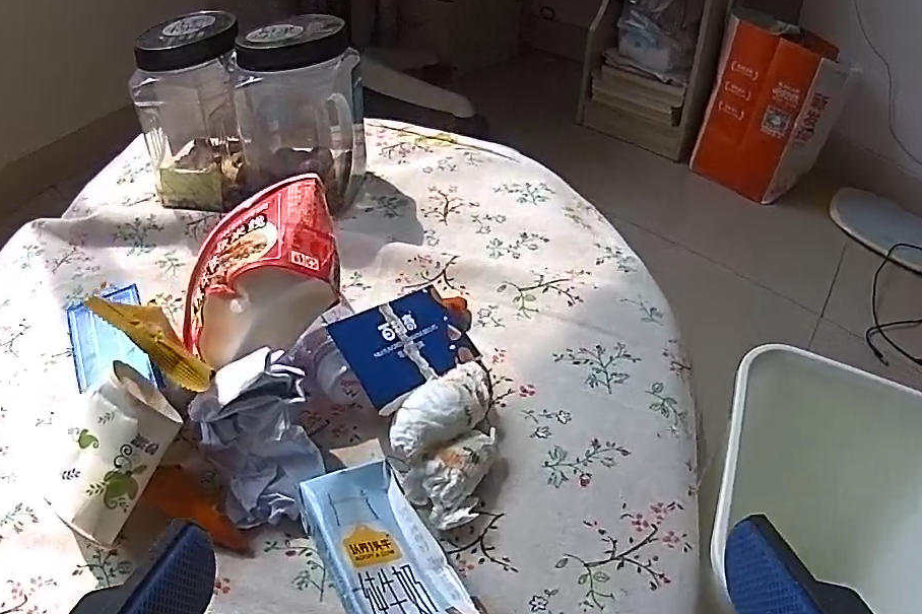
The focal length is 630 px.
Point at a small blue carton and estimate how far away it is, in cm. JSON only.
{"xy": [408, 349], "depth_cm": 35.7}
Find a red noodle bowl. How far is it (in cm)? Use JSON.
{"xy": [265, 261], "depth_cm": 32.3}
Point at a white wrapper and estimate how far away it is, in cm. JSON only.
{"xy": [444, 429], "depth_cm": 32.8}
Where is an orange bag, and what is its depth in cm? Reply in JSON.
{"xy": [774, 105], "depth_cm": 98.4}
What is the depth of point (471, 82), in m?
1.424
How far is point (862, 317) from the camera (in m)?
0.883
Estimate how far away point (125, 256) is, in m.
0.479
